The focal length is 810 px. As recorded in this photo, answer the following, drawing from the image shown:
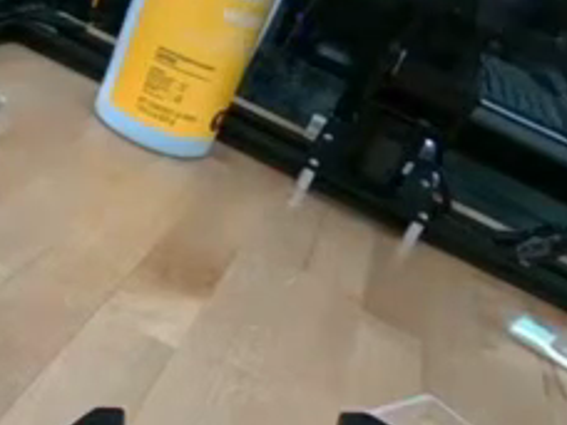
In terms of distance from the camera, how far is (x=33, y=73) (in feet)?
2.327

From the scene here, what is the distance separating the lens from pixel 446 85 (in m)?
0.713

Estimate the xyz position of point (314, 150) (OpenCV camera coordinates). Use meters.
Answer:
(0.025, -0.056, 0.774)

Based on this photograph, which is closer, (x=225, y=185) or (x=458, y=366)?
(x=458, y=366)

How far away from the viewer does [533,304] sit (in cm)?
74.7

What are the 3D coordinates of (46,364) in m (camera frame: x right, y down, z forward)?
(-0.111, 0.071, 0.361)

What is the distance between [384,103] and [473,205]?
0.657 ft

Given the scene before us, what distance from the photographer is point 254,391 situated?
0.421 meters

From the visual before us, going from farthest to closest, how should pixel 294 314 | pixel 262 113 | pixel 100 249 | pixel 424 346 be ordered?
pixel 262 113 > pixel 424 346 > pixel 294 314 > pixel 100 249

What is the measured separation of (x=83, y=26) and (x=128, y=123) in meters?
0.228

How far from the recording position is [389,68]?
0.720m

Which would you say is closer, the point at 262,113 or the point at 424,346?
the point at 424,346

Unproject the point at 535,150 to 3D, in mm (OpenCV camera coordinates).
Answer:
(319, -76, 1123)

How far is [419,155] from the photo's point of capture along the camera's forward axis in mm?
750

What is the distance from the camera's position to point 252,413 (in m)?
0.403

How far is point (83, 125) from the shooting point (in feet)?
2.138

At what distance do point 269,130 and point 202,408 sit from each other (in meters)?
0.456

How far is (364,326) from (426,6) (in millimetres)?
220

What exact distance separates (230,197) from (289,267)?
0.319ft

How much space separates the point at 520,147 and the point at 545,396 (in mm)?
594

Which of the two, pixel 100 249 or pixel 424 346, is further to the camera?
pixel 424 346

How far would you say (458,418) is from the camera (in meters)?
0.498

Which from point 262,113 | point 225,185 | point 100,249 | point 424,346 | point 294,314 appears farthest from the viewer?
point 262,113
